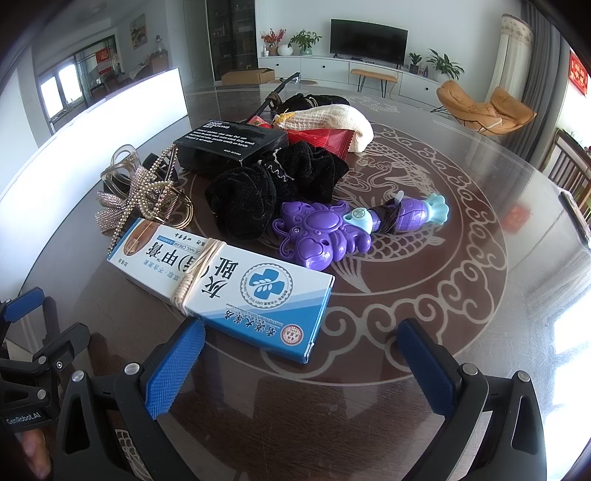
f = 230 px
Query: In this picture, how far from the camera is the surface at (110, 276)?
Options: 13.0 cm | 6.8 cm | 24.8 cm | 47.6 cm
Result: 13.0 cm
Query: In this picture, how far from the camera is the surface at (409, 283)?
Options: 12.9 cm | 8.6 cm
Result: 12.9 cm
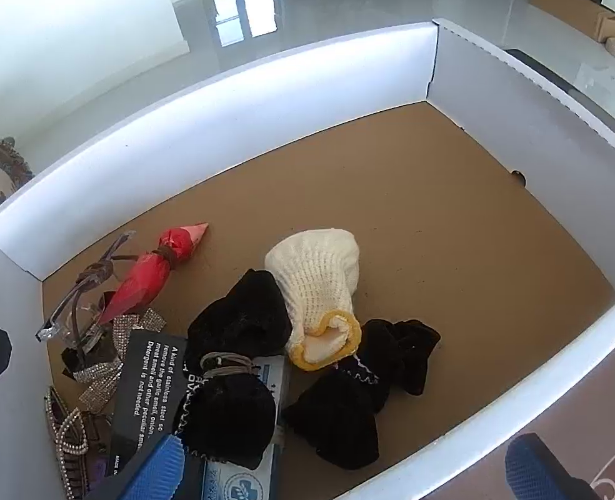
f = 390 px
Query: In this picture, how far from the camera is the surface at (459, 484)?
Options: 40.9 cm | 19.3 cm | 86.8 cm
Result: 19.3 cm
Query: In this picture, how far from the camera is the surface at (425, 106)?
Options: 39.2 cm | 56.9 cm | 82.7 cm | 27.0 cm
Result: 39.2 cm
